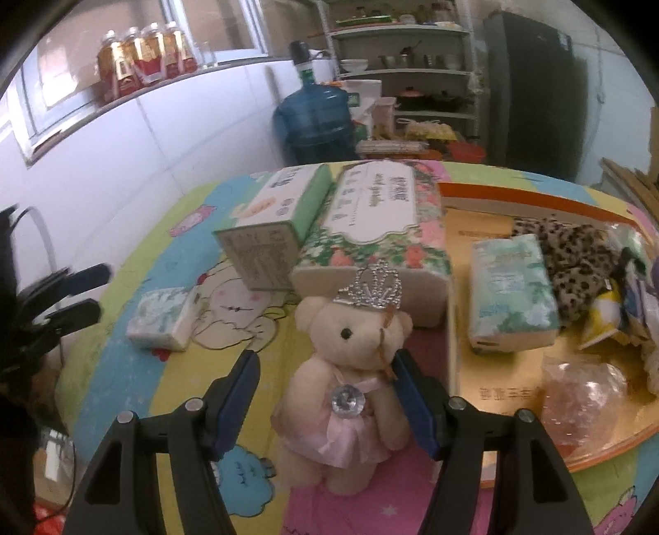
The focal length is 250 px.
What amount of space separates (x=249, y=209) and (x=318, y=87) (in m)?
0.858

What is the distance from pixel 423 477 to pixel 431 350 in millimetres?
75

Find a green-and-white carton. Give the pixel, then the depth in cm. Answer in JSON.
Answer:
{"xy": [268, 231], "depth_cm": 15.3}

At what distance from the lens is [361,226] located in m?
0.137

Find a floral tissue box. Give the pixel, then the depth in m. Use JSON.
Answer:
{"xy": [375, 231], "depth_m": 0.132}

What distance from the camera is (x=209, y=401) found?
75 millimetres

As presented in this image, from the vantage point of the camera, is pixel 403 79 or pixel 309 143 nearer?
pixel 309 143

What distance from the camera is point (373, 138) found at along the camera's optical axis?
1106 millimetres

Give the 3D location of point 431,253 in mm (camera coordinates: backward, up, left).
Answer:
(-118, 17, -52)

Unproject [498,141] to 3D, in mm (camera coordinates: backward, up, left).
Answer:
(-1300, 1078, -1264)

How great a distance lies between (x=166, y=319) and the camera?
0.581ft

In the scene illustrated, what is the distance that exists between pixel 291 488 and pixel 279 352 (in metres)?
0.090

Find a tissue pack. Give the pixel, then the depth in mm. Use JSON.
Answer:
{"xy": [163, 321], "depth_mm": 176}

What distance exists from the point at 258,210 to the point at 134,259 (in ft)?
1.039

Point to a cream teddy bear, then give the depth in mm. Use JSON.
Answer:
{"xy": [350, 371], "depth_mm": 106}

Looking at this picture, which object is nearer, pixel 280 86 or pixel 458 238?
pixel 458 238

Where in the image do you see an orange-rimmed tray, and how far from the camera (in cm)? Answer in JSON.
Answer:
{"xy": [494, 194], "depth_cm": 18.8}

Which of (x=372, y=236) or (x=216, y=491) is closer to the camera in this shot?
(x=216, y=491)

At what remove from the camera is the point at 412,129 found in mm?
1081

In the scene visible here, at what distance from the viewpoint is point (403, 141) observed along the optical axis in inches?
32.45

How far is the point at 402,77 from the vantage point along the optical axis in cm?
138.5

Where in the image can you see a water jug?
(317, 124)

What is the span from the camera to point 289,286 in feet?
0.632
